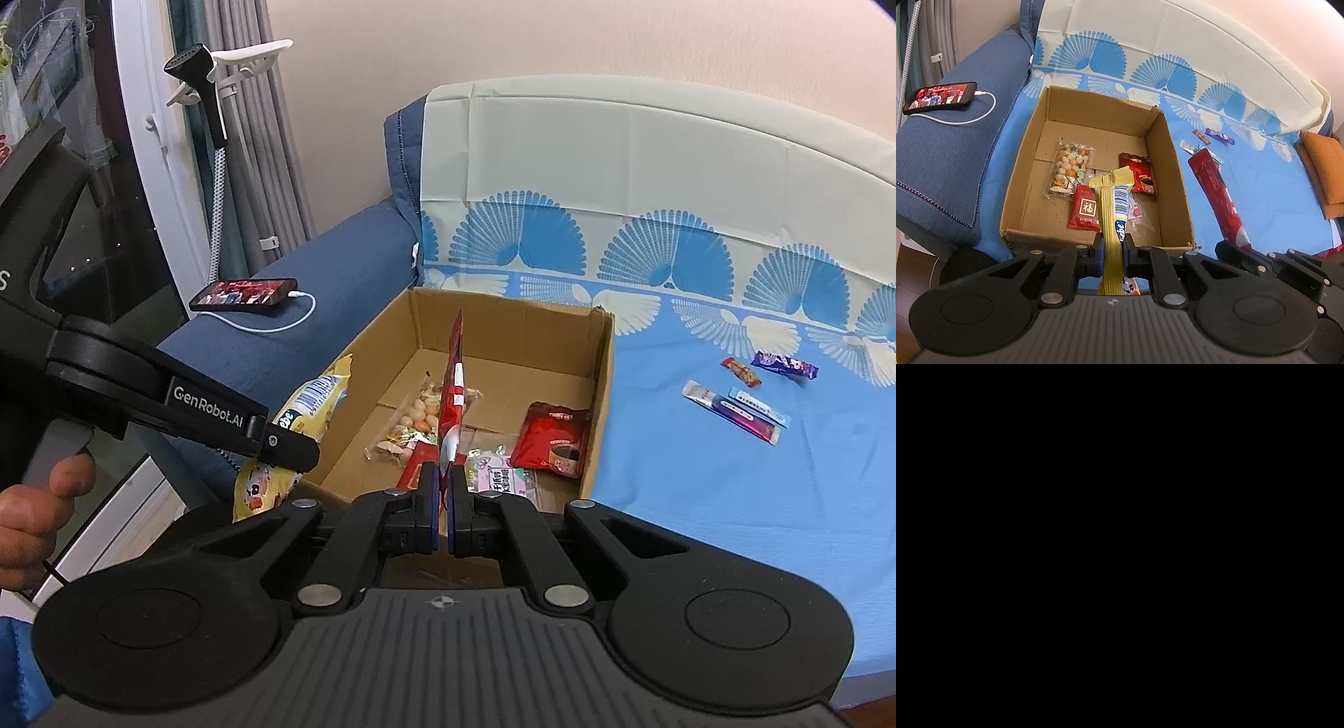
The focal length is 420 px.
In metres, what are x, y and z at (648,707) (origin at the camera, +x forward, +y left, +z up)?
(0.032, -0.023, -0.038)

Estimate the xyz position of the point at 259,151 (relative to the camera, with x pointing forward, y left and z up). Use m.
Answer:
(0.924, 0.493, 0.596)

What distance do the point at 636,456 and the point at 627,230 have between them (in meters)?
0.447

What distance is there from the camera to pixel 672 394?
0.527 m

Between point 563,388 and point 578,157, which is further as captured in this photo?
point 578,157

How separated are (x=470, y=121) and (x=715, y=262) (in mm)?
537

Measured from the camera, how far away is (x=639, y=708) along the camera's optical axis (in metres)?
0.032

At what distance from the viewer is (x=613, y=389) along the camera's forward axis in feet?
1.820

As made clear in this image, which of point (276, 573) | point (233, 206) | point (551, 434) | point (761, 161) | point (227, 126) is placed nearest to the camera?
point (276, 573)

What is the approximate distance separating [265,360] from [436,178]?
50.7 centimetres

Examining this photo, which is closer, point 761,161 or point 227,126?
point 761,161

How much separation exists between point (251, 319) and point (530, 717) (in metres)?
0.548

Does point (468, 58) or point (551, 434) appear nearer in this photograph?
point (551, 434)

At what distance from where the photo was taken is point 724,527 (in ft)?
1.158

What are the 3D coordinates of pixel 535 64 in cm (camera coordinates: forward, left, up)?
(70.9, -19.7, 67.7)

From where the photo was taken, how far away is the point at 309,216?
1.162 metres

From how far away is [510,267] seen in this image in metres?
0.802

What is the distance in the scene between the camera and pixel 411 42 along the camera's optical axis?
30.12 inches

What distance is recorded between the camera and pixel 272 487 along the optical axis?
18.6cm

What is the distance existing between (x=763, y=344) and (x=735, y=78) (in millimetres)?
571

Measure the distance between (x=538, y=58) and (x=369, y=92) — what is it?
0.439 metres

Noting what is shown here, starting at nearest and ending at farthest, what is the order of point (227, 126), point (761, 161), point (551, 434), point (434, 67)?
point (551, 434)
point (761, 161)
point (227, 126)
point (434, 67)

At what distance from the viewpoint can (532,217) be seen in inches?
29.30
